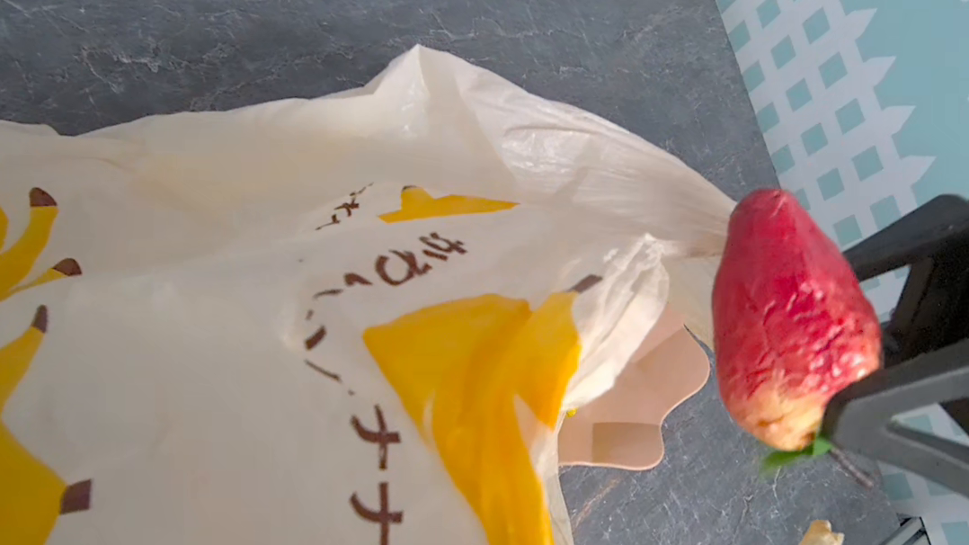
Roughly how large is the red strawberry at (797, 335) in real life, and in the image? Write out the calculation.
Real size: about 6.8 cm
Edges: (787, 192), (805, 446)
Size in pixels = sqrt((805 - 787)^2 + (446 - 192)^2) = 255 px
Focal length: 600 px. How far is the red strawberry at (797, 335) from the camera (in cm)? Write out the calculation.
Distance = focal length * real size / size in pixels = 600 * 6.8 / 255 = 16.0 cm
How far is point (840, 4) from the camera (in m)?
0.738
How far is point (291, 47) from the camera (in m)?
0.412
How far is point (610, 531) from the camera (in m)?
0.451
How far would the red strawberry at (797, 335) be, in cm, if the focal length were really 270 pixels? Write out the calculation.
Distance = focal length * real size / size in pixels = 270 * 6.8 / 255 = 7.2 cm
